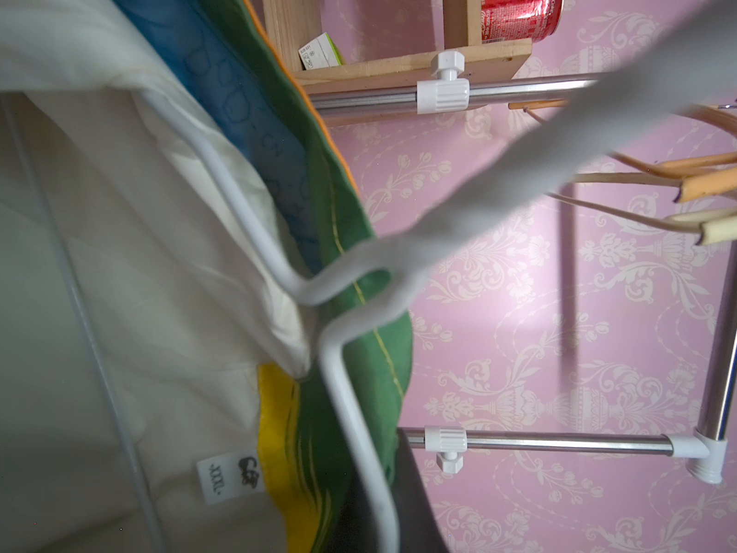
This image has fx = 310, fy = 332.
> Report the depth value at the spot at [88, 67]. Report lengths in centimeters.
about 7.8 centimeters
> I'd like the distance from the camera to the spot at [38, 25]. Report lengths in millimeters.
about 77 millimeters
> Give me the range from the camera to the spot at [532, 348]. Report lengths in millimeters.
about 569 millimeters
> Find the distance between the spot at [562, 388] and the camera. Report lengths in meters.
about 0.568 meters
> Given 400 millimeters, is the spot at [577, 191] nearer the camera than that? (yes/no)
no
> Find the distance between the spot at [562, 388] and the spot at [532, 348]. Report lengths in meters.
about 0.091 meters
